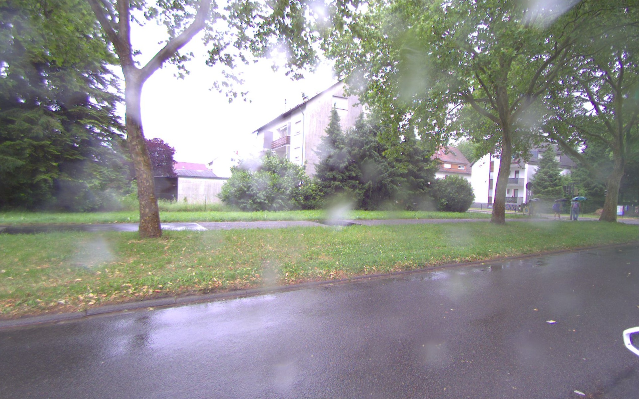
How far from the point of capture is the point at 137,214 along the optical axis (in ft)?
26.1

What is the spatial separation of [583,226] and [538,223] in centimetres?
247

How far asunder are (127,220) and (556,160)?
173ft

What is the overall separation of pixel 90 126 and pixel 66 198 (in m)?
4.32

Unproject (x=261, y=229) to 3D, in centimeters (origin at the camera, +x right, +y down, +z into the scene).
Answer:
(-190, 84, 1028)

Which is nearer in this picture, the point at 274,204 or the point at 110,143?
the point at 110,143

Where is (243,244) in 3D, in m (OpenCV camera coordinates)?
(-1.90, 0.99, 7.92)

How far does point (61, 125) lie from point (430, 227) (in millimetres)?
19939

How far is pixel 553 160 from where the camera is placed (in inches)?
1808

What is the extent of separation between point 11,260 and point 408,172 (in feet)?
105

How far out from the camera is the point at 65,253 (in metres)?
6.11

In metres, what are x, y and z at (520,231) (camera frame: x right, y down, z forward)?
(7.88, 1.13, 12.99)

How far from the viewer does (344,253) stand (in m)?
7.51

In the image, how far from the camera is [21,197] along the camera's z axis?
1722 cm

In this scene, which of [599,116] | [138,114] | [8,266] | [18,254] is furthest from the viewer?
[599,116]

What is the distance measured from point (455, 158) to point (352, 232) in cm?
6665

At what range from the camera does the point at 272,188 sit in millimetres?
24369

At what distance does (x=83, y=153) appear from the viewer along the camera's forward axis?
19302 millimetres

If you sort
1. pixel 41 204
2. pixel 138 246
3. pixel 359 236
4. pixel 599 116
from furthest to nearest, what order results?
pixel 599 116
pixel 41 204
pixel 359 236
pixel 138 246

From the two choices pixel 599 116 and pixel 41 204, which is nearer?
pixel 41 204

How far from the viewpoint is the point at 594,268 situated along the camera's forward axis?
7.55 m

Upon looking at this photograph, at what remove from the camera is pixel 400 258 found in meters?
7.23
